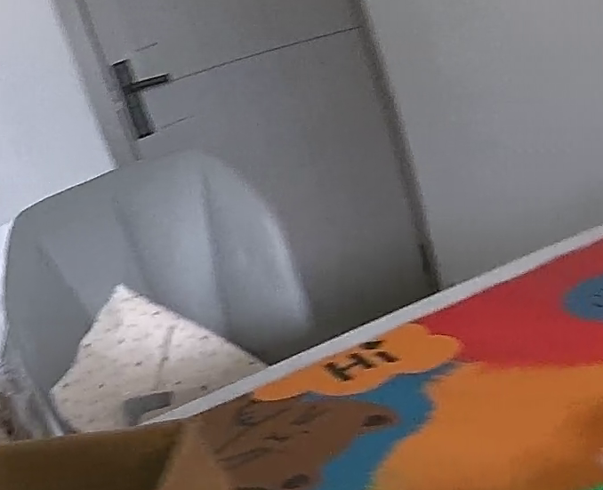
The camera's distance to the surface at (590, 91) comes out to 1.23 meters.
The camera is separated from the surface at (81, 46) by 1.79 meters.
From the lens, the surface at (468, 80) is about 1.65 meters away.
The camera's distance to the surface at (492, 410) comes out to 0.41 meters.
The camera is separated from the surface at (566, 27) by 1.22 meters.
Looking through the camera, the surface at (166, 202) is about 1.12 meters away.
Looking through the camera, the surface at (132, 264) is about 1.10 meters away.
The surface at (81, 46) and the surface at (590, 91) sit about 1.34 meters from each other.
